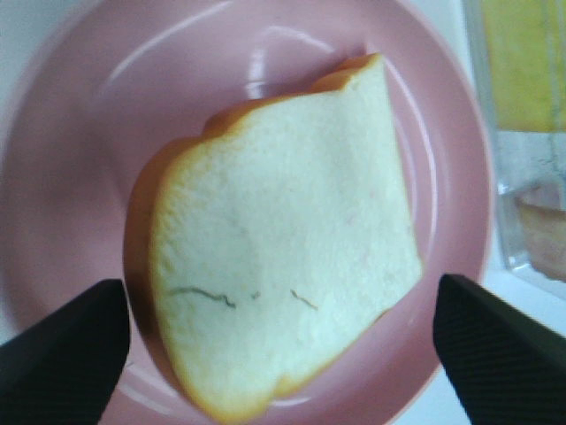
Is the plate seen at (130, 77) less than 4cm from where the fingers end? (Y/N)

N.

